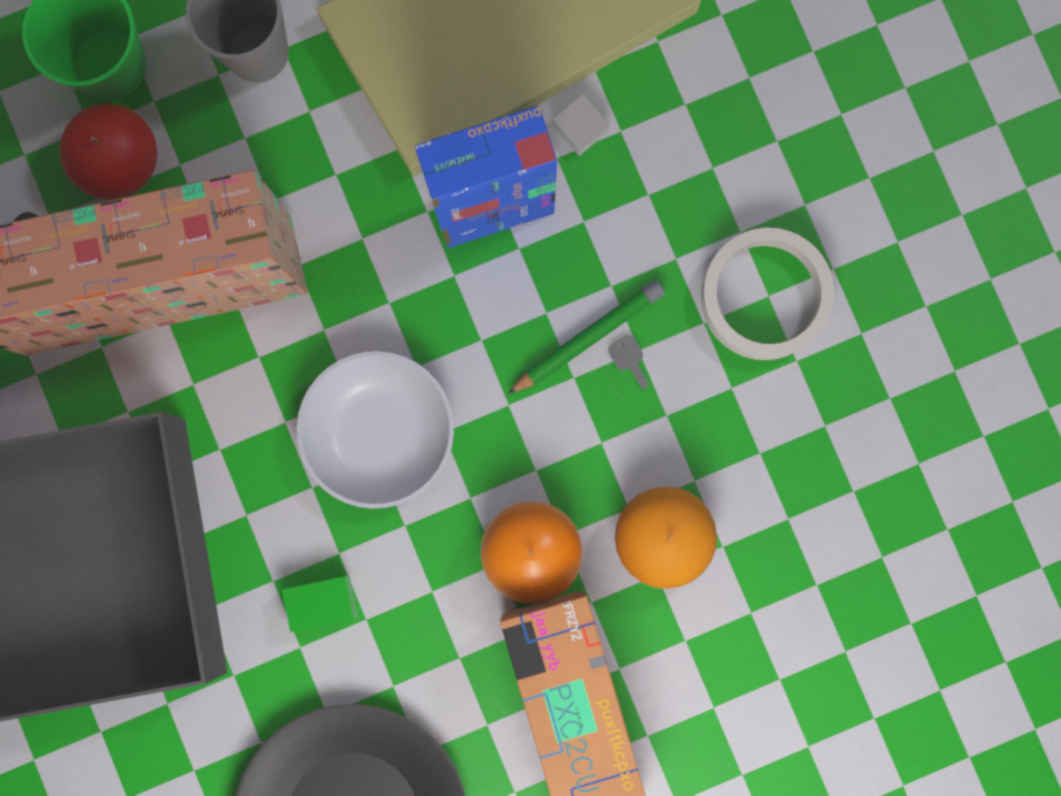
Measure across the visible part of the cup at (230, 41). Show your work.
Actual size: about 6.3 cm
Edges: (196, 41), (286, 41)
Apparent size = 286 - 196 = 90 px
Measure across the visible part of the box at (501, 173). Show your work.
Actual size: about 8.3 cm
Edges: (431, 196), (555, 156)
Apparent size = sqrt((555 - 431)^2 + (196 - 156)^2) = 130 px
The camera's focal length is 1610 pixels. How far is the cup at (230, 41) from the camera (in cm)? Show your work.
Distance = focal length * actual size / apparent size = 1610 * 6.3 / 90 = 112.7 cm
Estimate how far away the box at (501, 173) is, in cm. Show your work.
Distance = focal length * actual size / apparent size = 1610 * 8.3 / 130 = 102.8 cm
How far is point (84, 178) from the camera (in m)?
1.143
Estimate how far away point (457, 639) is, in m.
1.170
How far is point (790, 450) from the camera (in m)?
1.179
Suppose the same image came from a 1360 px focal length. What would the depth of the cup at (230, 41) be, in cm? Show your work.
Distance = focal length * actual size / apparent size = 1360 * 6.3 / 90 = 95.2 cm
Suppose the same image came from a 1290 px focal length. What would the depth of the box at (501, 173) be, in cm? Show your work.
Distance = focal length * actual size / apparent size = 1290 * 8.3 / 130 = 82.4 cm
